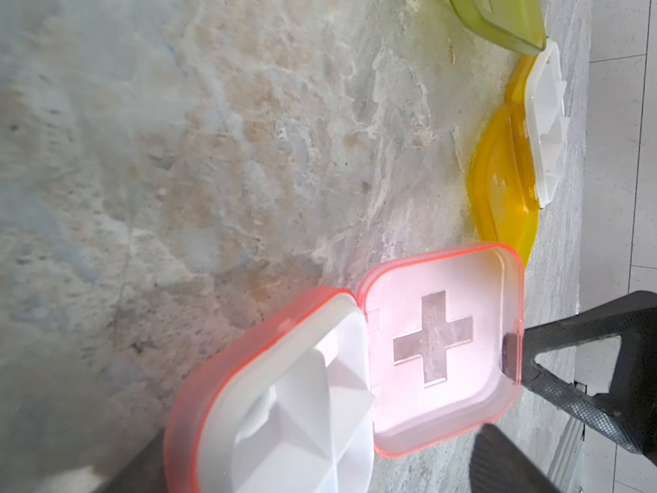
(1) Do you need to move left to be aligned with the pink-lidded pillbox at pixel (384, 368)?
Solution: no
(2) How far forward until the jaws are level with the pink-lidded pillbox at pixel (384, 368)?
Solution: ~4.3 cm
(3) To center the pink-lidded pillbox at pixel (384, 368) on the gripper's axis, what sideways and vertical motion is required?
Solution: 2.0 cm right; 2.4 cm down
